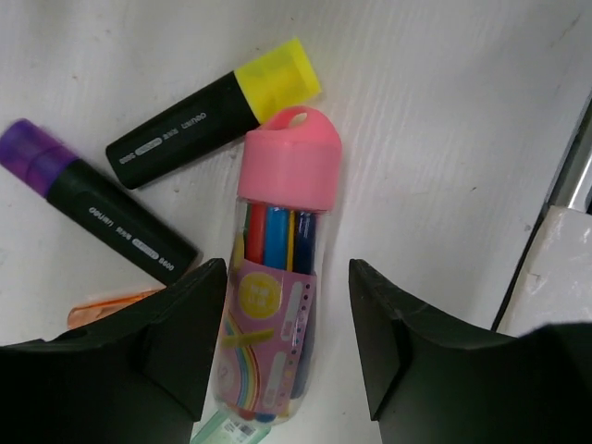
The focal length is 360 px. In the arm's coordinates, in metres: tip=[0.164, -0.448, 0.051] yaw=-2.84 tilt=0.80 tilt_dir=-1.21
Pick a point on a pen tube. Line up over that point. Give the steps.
Pen tube: pixel (31, 154)
Spot straight below the gripper: (284, 266)
Error right in the picture ≈ -0.120 m
Error up in the picture ≈ 0.049 m
Picture right, in the arm's axes = (cos(yaw), sin(yaw)) = (cos(-2.84), sin(-2.84)) = (-0.955, -0.297)
Picture up, in the arm's axes = (-sin(yaw), cos(yaw)) = (0.297, -0.955)
Move = error right · picture right + error up · picture up = -0.120 · (-0.955, -0.297) + 0.049 · (0.297, -0.955) = (0.129, -0.011) m
Goal = tip + move = (0.164, -0.448) + (0.129, -0.011) = (0.293, -0.459) m
Length of the move = √(0.129² + (-0.011)²) = 0.129 m
Lined up already (within 0.02 m)? 0.129 ≥ 0.02, so no
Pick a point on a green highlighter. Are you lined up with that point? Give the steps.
Green highlighter: pixel (223, 429)
Spot straight below the gripper: (284, 266)
Error right in the picture ≈ -0.036 m
Error up in the picture ≈ -0.093 m
Picture right, in the arm's axes = (cos(yaw), sin(yaw)) = (cos(-2.84), sin(-2.84)) = (-0.955, -0.297)
Picture up, in the arm's axes = (-sin(yaw), cos(yaw)) = (0.297, -0.955)
Move = error right · picture right + error up · picture up = -0.036 · (-0.955, -0.297) + (-0.093) · (0.297, -0.955) = (0.007, 0.100) m
Goal = tip + move = (0.164, -0.448) + (0.007, 0.100) = (0.171, -0.348) m
Length of the move = √(0.007² + 0.100²) = 0.100 m
Lined up (within 0.02 m)? 0.100 ≥ 0.02, so no
